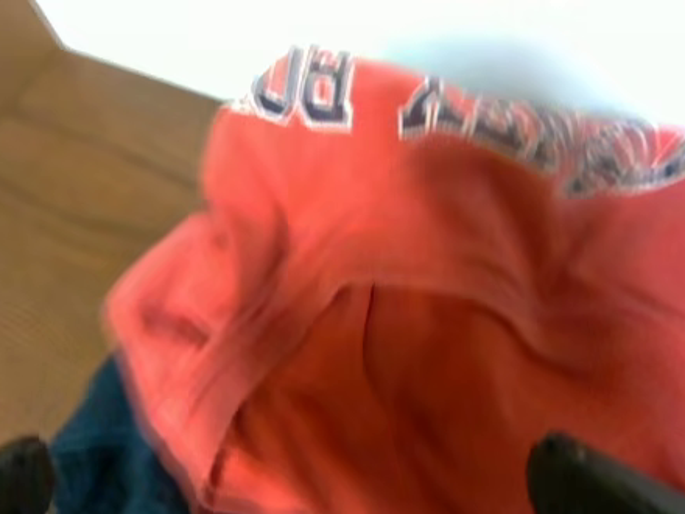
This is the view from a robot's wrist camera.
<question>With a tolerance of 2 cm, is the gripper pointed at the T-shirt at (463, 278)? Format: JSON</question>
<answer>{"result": false}</answer>
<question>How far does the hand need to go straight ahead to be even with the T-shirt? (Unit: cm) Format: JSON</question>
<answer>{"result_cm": 8}</answer>
